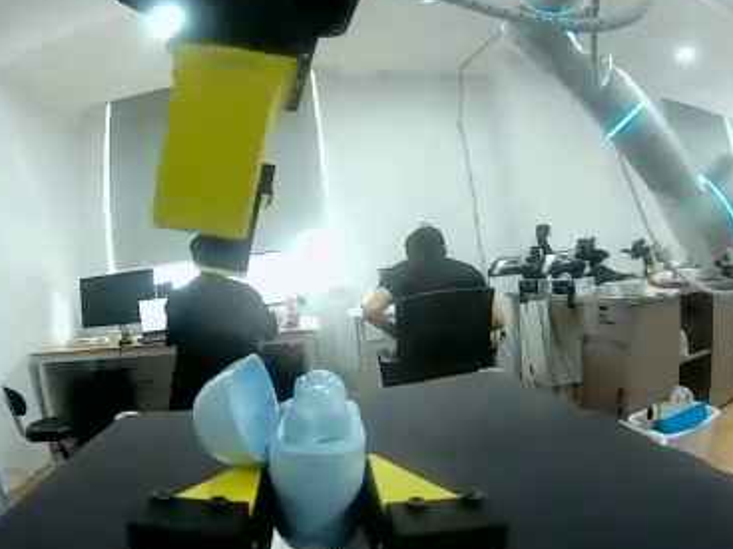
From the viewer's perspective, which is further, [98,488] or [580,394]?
[580,394]

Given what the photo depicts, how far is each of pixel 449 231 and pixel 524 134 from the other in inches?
39.38

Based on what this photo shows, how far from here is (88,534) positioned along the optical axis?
247mm

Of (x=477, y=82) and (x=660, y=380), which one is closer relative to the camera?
(x=660, y=380)

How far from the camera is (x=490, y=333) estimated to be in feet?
5.203

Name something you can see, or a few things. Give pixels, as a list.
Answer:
- case (309, 448)

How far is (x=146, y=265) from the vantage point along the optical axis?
8.306 feet

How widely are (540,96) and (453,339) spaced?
96.15 inches

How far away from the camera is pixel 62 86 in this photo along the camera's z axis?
2.052m

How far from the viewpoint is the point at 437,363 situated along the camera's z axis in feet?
4.960

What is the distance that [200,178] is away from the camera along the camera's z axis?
0.095 metres

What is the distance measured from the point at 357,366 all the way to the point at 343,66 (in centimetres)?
211.2

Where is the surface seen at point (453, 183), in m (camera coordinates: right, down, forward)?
(0.628, -0.650, 2.924)

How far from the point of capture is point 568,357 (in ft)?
6.408

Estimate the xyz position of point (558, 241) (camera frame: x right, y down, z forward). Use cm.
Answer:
(145.2, -26.1, 292.3)

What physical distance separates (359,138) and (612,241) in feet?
7.004

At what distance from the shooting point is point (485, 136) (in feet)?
9.795

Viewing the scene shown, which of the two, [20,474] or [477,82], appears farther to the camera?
[477,82]
